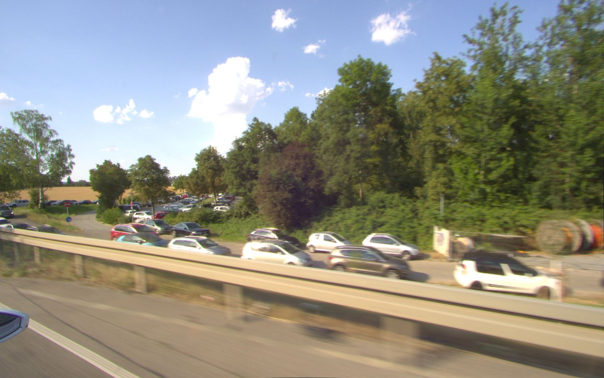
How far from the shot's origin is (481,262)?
14.0m

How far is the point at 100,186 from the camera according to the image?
5223 cm

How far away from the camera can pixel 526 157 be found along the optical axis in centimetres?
2808

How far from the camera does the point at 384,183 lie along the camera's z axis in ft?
131

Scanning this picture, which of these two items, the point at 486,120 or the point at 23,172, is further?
the point at 23,172

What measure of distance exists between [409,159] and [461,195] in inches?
505

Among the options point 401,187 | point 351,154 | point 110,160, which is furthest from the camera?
point 110,160

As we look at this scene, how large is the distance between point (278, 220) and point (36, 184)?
42350mm

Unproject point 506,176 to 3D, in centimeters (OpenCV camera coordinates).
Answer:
(1932, -166, 2917)

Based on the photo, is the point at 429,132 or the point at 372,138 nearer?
the point at 429,132

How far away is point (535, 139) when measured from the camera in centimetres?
2585

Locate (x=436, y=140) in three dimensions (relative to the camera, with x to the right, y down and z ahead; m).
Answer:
(12.70, -4.99, 29.35)

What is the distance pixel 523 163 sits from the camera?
30.5 meters

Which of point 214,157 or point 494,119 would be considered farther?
point 214,157

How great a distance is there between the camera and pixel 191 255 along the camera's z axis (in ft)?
66.4

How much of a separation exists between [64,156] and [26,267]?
52185 mm

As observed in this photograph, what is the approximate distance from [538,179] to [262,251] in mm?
25117

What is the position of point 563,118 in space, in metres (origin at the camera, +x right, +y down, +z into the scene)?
(21.85, -6.15, 25.85)

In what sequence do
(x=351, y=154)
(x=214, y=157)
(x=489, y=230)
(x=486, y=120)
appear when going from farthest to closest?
(x=214, y=157) → (x=351, y=154) → (x=486, y=120) → (x=489, y=230)

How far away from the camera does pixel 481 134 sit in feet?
86.5

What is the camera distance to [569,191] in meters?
27.0

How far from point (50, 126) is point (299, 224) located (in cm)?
4523

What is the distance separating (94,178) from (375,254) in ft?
191
